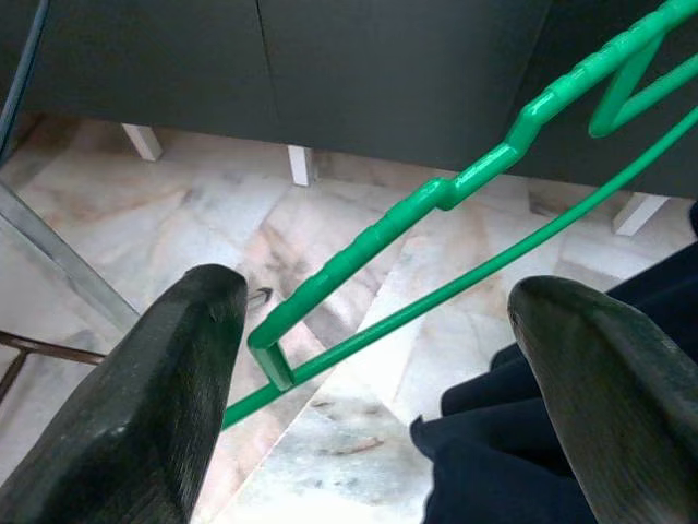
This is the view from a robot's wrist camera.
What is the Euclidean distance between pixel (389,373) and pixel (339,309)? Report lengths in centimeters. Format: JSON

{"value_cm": 15.7}

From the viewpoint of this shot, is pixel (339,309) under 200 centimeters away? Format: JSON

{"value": true}

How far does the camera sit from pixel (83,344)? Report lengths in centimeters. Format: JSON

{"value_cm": 83.9}

